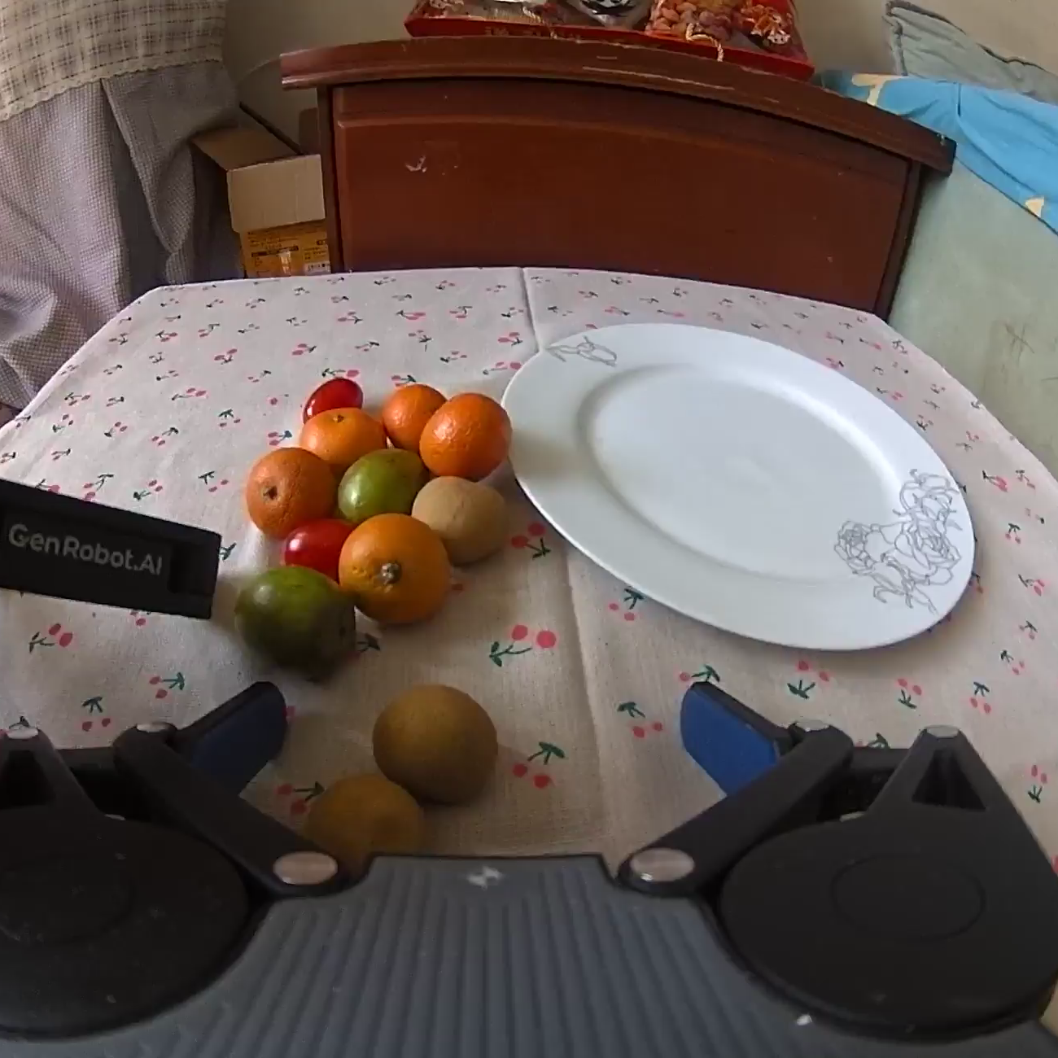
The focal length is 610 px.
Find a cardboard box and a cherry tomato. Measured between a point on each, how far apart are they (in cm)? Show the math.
Cardboard box: pixel (276, 189), depth ~ 48.0 cm
Cherry tomato: pixel (338, 391), depth ~ 23.8 cm
Offset in the image plane ~ 30.8 cm
Depth offset = 48.0 - 23.8 = 24.2 cm
Distance = sqrt(offset in the image plane**2 + depth offset**2) = sqrt(30.8**2 + 24.2**2) = 39.2 cm
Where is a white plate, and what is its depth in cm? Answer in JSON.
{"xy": [723, 472], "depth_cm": 22.1}
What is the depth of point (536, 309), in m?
0.33
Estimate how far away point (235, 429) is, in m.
0.25
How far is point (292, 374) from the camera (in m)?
0.28
